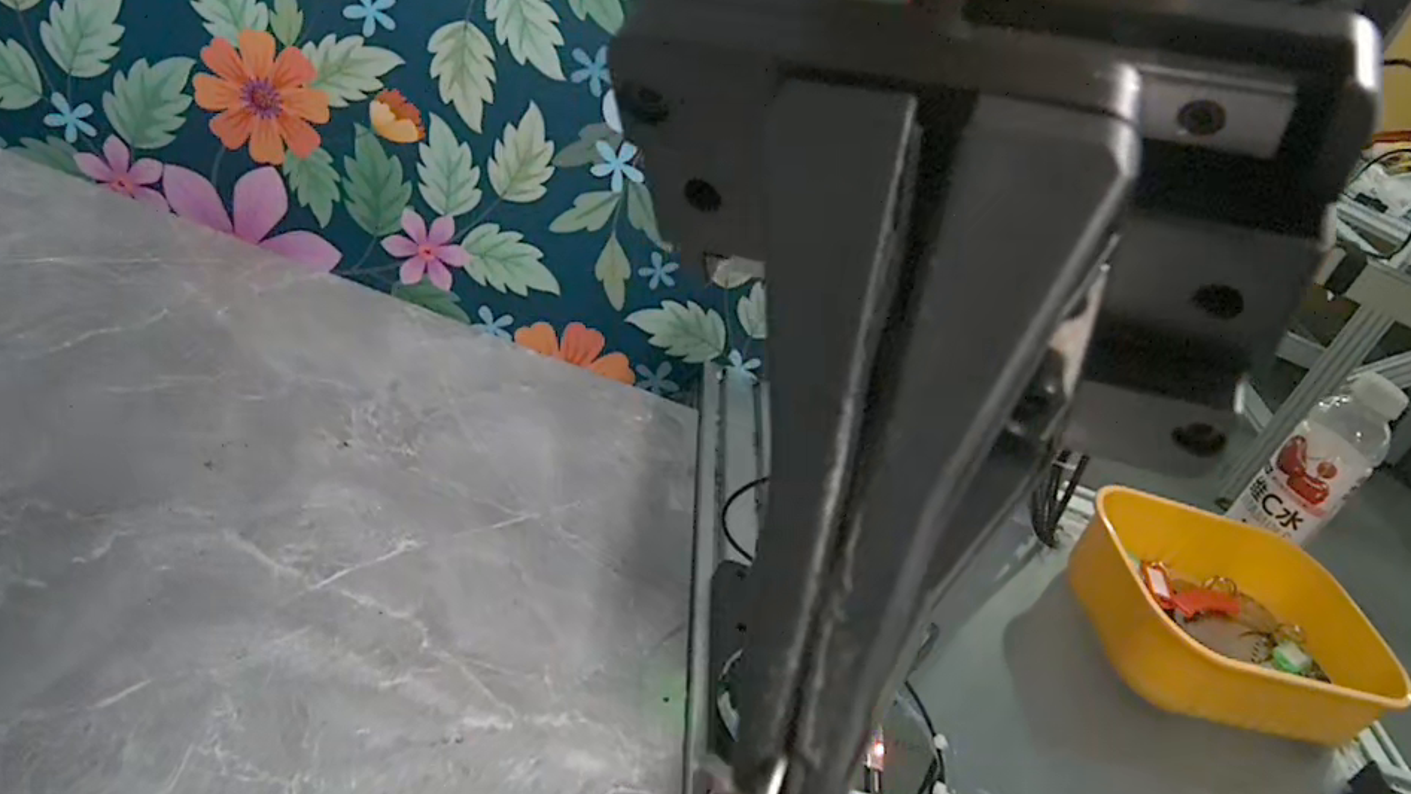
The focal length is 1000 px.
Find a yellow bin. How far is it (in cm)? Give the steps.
Location: (1216, 687)
Edge pixels: (1069, 574), (1408, 677)
Size in the image = √((1408 − 1069)² + (677 − 574)²) = 354 px
Physical size ≈ 26.2 cm
Depth = focal length × physical size ÷ size in the image = 1000 × 26.2 ÷ 354 = 74.0 cm
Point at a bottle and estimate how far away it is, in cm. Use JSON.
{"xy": [1316, 469], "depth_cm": 85.3}
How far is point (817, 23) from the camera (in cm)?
13.9
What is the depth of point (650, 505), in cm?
63.3
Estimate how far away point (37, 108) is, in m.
0.690
